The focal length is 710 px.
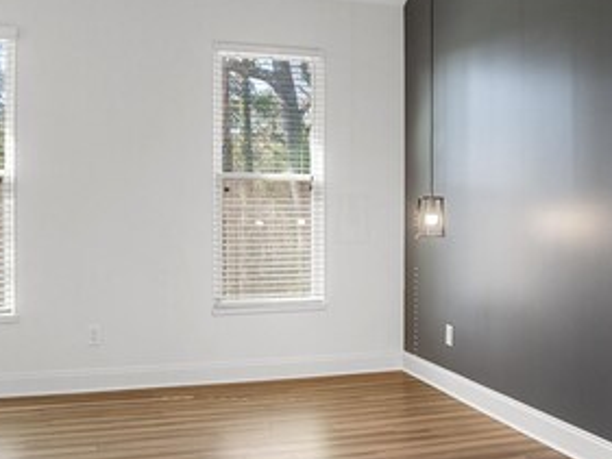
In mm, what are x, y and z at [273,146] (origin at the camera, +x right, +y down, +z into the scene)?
(-226, -600, 5194)

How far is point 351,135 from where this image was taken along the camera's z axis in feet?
17.3

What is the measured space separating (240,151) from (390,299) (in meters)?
1.57

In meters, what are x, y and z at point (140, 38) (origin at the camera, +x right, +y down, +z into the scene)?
(-1.12, -1.31, 4.94)

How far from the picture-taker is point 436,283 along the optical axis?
191 inches

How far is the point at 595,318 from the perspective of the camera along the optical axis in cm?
315

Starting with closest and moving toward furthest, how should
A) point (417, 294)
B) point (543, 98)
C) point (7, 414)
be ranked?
point (543, 98), point (7, 414), point (417, 294)

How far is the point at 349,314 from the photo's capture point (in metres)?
5.31

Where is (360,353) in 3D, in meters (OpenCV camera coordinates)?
(0.42, 0.93, 5.34)

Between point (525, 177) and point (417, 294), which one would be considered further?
point (417, 294)

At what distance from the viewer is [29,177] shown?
475 centimetres

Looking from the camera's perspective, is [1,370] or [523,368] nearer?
[523,368]

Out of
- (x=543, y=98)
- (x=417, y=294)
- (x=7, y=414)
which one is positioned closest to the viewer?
(x=543, y=98)

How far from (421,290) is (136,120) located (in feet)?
7.58

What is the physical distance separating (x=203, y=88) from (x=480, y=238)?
2197 mm

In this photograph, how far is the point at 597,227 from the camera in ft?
10.3

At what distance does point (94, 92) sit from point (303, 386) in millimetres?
2432

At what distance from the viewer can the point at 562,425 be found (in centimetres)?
340

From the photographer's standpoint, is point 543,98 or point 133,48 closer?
point 543,98

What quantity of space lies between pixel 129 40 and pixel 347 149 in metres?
1.69

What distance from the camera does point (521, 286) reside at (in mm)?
3773

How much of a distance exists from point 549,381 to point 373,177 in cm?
227

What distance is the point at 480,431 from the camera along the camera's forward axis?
149 inches
